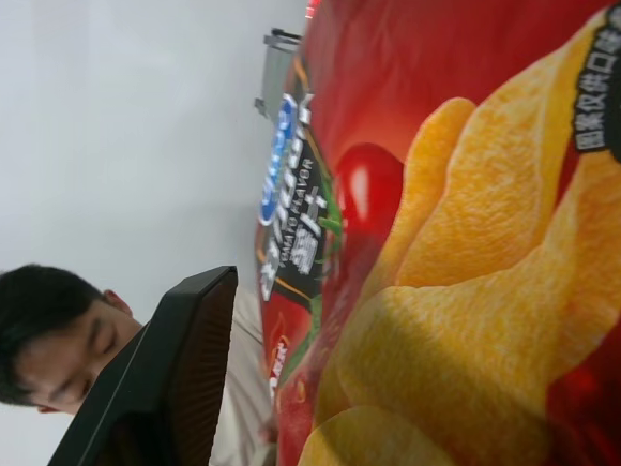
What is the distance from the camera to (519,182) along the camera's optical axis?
67mm

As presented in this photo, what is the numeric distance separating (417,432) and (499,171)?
0.045 metres

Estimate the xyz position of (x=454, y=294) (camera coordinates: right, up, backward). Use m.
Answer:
(0.025, -0.010, -0.072)

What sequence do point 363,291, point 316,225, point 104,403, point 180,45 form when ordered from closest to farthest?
point 104,403 < point 363,291 < point 316,225 < point 180,45

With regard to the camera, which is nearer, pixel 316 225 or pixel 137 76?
pixel 316 225

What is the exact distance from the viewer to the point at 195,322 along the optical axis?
74 mm

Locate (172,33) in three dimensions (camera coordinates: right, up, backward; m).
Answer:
(-0.263, 0.382, -0.805)

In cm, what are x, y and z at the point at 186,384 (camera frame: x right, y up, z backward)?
(-2.0, -2.5, -6.8)

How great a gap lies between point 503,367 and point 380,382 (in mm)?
23

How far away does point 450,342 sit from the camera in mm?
69

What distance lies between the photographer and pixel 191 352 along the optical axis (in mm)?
70

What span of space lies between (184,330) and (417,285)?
42 millimetres

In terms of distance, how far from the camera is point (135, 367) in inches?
2.58

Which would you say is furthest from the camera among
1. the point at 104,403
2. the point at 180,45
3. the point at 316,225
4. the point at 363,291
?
the point at 180,45

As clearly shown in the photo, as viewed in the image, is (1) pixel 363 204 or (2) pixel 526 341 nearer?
(2) pixel 526 341

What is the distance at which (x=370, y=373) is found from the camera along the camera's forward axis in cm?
8.0

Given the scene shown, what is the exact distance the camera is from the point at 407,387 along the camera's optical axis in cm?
7.3

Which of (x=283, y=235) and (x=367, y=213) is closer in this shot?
(x=367, y=213)

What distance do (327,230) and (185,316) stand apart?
0.057 metres

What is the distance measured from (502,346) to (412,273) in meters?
0.021

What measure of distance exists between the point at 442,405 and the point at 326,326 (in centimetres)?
5.0

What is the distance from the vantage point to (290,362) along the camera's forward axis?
12.6 cm

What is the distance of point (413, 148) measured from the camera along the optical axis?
8.5cm
